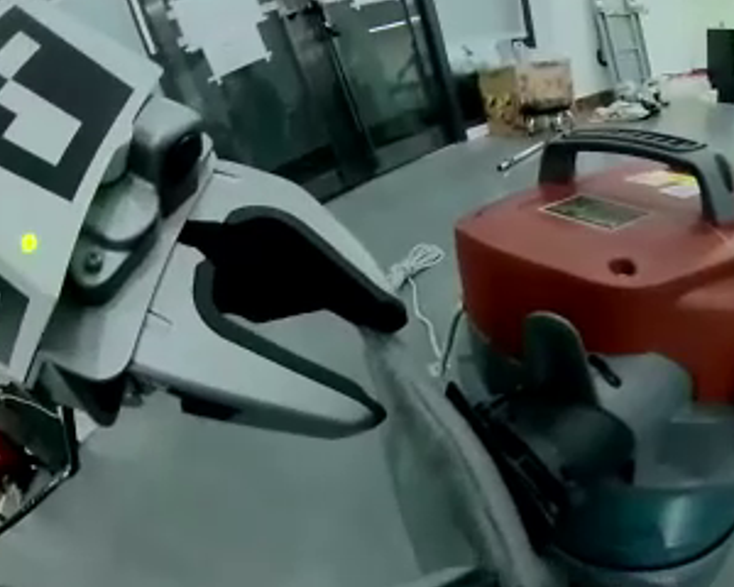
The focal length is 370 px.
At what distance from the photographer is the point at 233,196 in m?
0.170

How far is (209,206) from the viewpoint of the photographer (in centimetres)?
16.1

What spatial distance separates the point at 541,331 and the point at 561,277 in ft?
0.110

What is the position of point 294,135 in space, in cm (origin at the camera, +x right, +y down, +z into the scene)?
(-47.3, -95.5, 243.4)

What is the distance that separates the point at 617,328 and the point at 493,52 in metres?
3.265

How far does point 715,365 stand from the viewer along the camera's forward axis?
0.118m

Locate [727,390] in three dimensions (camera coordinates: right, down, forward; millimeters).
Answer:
(171, 39, 117)

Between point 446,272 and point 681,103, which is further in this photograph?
point 681,103

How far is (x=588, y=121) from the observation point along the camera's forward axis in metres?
2.254

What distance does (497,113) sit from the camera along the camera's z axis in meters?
2.574

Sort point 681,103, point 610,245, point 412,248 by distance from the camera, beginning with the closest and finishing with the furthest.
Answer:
point 610,245
point 412,248
point 681,103

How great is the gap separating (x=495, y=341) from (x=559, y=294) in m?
0.067

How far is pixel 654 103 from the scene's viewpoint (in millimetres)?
2236

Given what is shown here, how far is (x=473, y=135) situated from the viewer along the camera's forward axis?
2.780 meters

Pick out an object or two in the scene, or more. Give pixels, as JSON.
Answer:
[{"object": "drum", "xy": [649, 529]}]

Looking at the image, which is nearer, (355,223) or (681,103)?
(355,223)

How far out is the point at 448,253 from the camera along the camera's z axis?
1226mm

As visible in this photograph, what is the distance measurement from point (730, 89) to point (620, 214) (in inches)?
172.00
